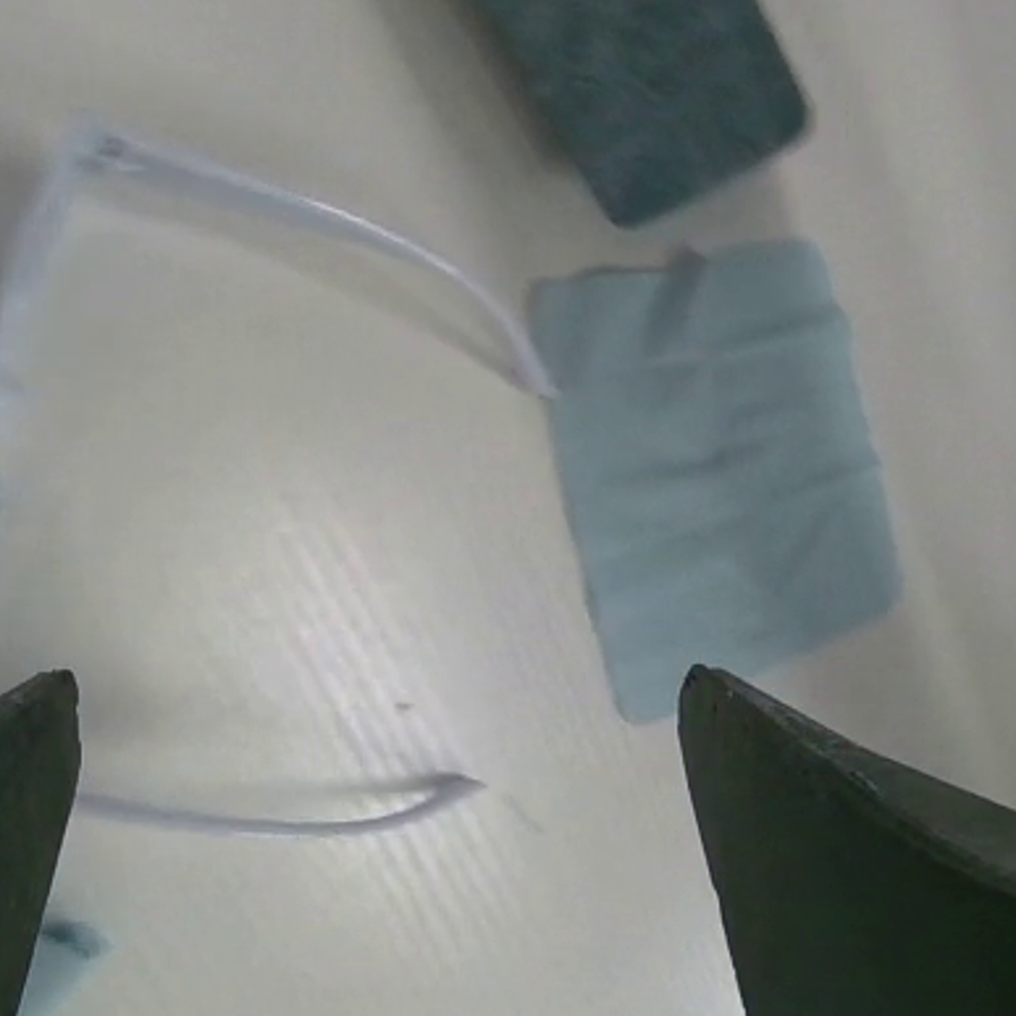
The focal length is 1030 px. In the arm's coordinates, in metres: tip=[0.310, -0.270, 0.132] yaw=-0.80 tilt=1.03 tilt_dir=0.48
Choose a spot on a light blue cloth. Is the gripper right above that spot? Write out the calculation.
Light blue cloth: pixel (718, 468)
Going straight down, the gripper lands at: (174, 674)
Offset right in the picture ≈ 0.176 m
Offset up in the picture ≈ 0.063 m
Picture right, in the arm's axes = (cos(yaw), sin(yaw)) = (cos(-0.80), sin(-0.80)) = (0.697, -0.717)
Picture up, in the arm's axes = (-sin(yaw), cos(yaw)) = (0.717, 0.697)
Move = offset right × picture right + offset up × picture up = 0.176 × (0.697, -0.717) + 0.063 × (0.717, 0.697) = (0.168, -0.082) m
New position = tip + move = (0.310, -0.270) + (0.168, -0.082) = (0.478, -0.352) m
Length of the move = √(0.168² + (-0.082)²) = 0.187 m
Lined up (within 0.02 m)? 0.187 ≥ 0.02, so no
